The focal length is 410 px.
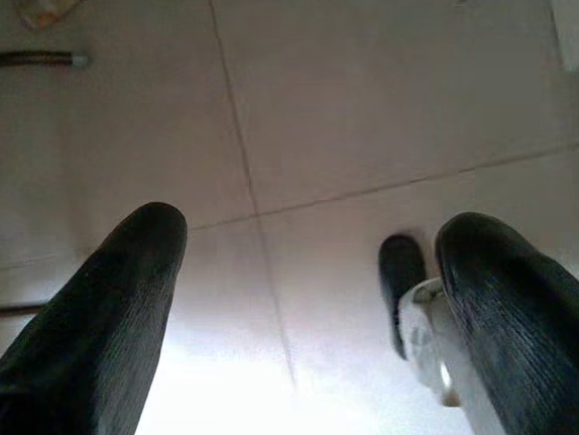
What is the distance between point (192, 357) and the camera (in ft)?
2.32

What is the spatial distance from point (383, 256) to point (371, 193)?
0.10 metres

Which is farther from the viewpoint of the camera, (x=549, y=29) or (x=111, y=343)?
(x=549, y=29)

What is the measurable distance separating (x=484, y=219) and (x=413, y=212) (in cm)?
56.0

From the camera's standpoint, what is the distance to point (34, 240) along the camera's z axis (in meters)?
0.82

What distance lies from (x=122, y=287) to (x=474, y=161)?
2.102 feet

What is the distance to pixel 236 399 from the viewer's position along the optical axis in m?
0.70

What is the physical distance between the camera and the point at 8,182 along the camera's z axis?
2.739 ft

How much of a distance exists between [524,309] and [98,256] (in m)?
0.07

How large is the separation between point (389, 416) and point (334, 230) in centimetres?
30.9

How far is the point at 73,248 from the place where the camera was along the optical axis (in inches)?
31.39

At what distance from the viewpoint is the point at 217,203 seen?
0.69m

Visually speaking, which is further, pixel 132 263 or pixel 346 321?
pixel 346 321

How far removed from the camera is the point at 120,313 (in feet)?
0.21

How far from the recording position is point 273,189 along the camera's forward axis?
2.196ft

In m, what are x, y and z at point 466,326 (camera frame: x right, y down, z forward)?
(0.038, 0.023, 0.089)

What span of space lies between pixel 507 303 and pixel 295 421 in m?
0.69

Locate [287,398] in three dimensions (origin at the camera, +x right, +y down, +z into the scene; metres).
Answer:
(-0.003, 0.300, 0.682)

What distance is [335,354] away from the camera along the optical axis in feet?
2.18

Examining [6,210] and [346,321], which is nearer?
[346,321]

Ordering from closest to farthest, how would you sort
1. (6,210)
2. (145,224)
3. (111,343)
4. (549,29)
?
1. (111,343)
2. (145,224)
3. (549,29)
4. (6,210)

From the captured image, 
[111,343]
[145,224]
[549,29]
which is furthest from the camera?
[549,29]

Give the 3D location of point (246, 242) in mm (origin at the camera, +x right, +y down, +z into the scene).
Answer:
(-71, 41, 679)
